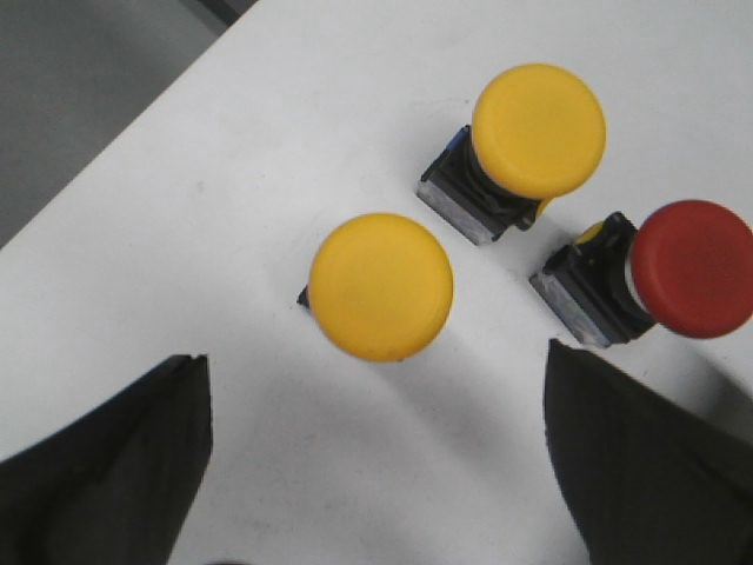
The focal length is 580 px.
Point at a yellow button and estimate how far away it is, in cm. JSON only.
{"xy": [380, 281], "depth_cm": 14.8}
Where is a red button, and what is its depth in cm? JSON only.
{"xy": [691, 256], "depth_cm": 15.9}
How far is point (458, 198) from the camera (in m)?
0.203
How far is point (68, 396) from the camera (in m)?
0.206
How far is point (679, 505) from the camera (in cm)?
7.5
